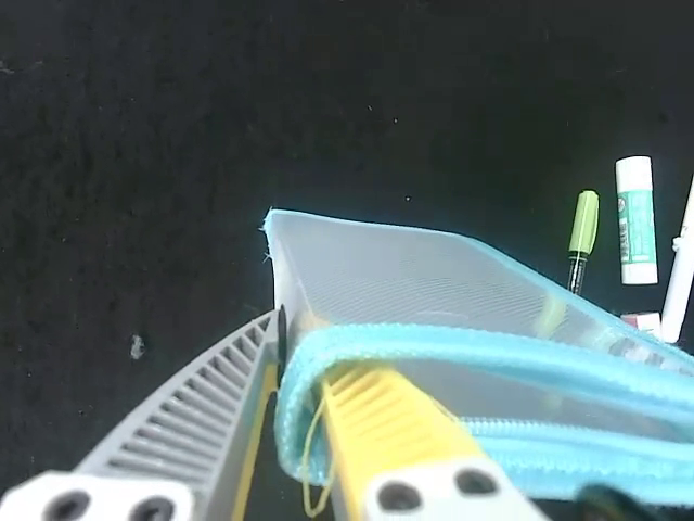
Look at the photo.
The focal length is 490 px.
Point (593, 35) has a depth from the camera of 0.343 metres.
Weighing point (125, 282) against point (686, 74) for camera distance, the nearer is point (125, 282).
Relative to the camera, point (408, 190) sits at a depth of 0.317 metres.
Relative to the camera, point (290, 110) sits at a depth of 0.318 metres.
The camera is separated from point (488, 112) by 0.329 metres.
